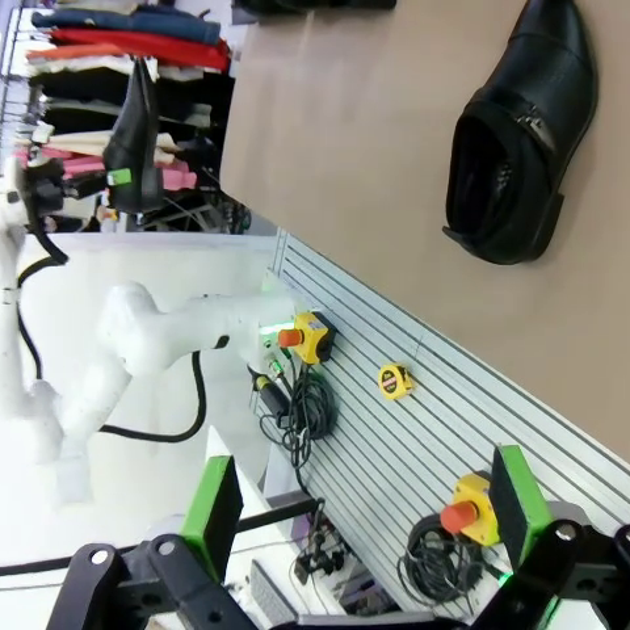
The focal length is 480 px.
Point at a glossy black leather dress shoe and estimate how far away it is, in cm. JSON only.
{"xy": [137, 187], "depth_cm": 71.9}
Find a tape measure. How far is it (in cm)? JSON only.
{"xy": [393, 379], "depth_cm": 78.5}
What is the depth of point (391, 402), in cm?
82.6
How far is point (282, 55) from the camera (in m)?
0.78
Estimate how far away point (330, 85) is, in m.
0.67
